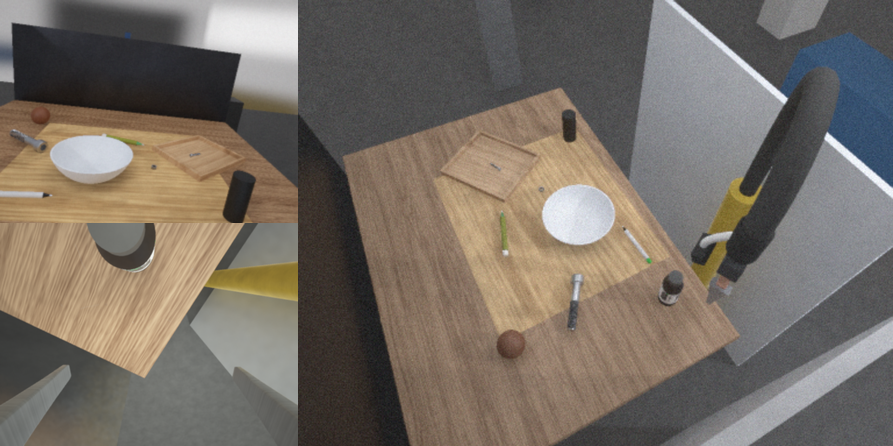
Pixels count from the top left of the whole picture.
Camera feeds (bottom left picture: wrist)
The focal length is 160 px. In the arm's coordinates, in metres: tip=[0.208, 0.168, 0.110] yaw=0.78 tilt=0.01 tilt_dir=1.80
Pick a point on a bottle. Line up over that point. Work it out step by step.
Bottle: at (125, 244)
Going straight down, the gripper lands at: (150, 317)
Gap right in the picture ≈ -0.014 m
Gap up in the picture ≈ 0.066 m
Picture right, in the arm's axes = (cos(yaw), sin(yaw)) = (cos(0.78), sin(0.78)) = (0.711, 0.703)
Picture up, in the arm's axes = (-sin(yaw), cos(yaw)) = (-0.703, 0.711)
Move = gap right * picture right + gap up * picture up = -0.014 * (0.711, 0.703) + 0.066 * (-0.703, 0.711) = (-0.056, 0.037) m
Goal = tip + move = (0.208, 0.168) + (-0.056, 0.037) = (0.152, 0.205) m
Distance to move = sqrt((-0.056)^2 + 0.037^2) = 0.067 m
Lined up before moving (within 0.02 m)? 0.067 >= 0.02, so no
